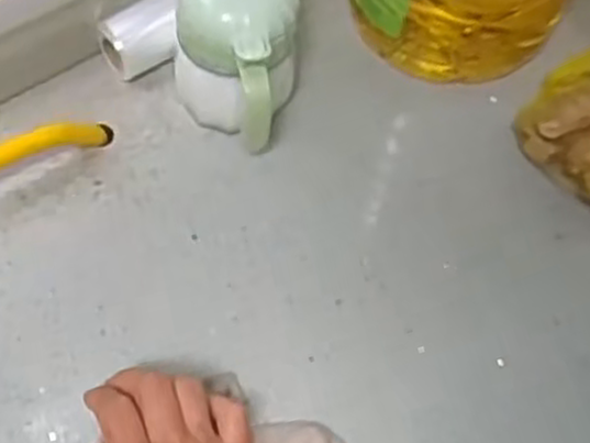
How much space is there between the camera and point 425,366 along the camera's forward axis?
21.62 inches

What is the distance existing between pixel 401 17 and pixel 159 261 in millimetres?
241

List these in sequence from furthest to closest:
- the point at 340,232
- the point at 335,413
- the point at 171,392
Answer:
1. the point at 340,232
2. the point at 335,413
3. the point at 171,392

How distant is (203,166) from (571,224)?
26.0 centimetres

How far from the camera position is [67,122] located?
1.963 ft

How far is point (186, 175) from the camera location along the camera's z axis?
0.597 meters

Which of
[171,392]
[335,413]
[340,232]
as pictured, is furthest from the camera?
[340,232]

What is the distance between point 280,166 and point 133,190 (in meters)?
0.106

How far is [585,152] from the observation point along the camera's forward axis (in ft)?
1.944

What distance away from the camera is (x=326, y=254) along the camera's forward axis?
1.888 ft

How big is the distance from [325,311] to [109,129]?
20.5cm

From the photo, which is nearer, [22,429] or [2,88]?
[22,429]

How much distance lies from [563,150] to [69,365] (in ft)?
1.187

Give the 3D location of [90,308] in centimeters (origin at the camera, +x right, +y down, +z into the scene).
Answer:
(-13.4, 5.7, 54.2)

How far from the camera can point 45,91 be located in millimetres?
625

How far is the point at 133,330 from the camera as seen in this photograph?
537mm

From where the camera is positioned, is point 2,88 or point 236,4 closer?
point 236,4

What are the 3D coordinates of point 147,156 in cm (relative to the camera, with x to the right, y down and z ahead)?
(-10.6, -4.7, 60.1)

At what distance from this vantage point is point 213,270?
0.563m

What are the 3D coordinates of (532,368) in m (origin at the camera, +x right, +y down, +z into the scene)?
(0.147, 0.093, 0.553)

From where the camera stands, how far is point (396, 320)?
0.560 meters

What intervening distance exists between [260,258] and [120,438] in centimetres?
17.6

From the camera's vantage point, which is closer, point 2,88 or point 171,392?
point 171,392
